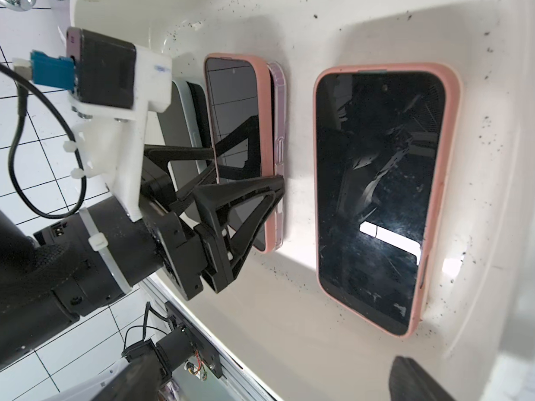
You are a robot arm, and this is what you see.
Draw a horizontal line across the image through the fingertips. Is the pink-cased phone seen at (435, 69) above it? Yes.
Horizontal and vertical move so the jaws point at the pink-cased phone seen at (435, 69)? Right 6.6 cm, then up 8.3 cm.
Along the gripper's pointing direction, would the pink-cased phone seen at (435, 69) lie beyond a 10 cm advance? No.
